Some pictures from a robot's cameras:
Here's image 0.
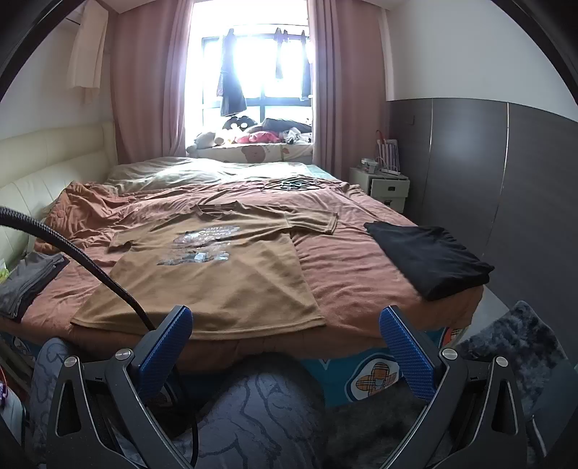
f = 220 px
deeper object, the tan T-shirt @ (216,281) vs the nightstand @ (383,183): the nightstand
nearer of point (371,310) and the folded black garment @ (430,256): point (371,310)
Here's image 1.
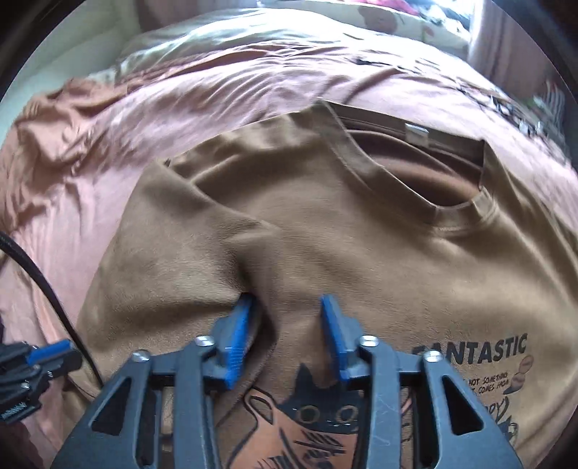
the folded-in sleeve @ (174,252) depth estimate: 0.13m
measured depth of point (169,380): 0.07m
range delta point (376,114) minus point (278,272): 0.04m
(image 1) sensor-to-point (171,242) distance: 0.13m
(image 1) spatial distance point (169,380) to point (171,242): 0.09m
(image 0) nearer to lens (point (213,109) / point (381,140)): point (381,140)
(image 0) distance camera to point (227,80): 1.74m
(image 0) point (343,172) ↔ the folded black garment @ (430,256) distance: 1.71m
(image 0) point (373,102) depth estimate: 1.78m
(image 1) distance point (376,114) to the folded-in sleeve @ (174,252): 0.18m
